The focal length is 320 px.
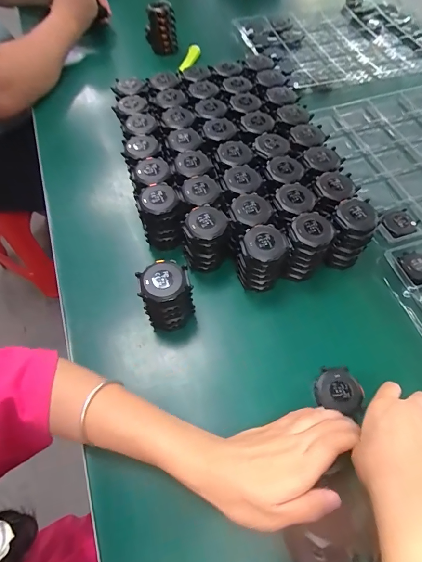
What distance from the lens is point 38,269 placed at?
1.15m

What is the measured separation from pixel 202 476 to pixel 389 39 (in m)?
0.93

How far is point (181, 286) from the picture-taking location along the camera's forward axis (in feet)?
1.08

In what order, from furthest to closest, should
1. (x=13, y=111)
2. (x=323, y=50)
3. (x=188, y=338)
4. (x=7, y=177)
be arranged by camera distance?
(x=7, y=177) → (x=323, y=50) → (x=13, y=111) → (x=188, y=338)

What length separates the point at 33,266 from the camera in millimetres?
1139

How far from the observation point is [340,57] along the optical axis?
689 millimetres

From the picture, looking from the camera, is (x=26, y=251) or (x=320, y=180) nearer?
(x=320, y=180)

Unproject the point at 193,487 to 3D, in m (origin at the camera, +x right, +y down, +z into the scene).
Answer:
(-0.015, 0.177, 0.276)

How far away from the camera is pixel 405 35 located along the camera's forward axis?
0.71 m

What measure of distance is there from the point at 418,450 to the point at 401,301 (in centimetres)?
22.2

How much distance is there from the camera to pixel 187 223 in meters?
0.38

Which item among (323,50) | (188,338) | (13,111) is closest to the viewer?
(188,338)

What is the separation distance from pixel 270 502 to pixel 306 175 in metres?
0.36

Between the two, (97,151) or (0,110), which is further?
(97,151)

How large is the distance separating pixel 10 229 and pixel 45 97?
1.464 ft

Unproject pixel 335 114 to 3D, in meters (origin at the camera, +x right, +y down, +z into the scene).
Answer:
(0.227, -0.304, 0.588)

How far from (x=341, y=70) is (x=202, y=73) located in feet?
1.07

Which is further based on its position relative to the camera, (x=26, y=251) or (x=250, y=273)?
(x=26, y=251)

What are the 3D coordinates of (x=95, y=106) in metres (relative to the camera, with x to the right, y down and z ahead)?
(-0.258, -0.389, 0.718)

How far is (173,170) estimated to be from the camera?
0.42m

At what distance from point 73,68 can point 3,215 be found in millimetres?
466

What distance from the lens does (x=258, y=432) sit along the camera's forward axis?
316 mm

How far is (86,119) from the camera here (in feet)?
2.49
